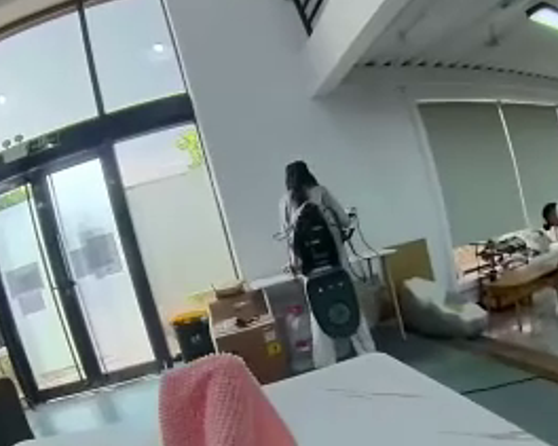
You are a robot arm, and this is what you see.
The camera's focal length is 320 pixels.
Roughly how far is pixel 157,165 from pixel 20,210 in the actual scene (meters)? Approximately 1.463 m
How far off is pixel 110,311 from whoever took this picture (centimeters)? Approximately 271.1 cm
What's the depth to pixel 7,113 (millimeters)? Approximately 2707 mm
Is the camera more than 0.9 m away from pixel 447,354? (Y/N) Y
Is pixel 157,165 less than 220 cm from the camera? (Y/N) N
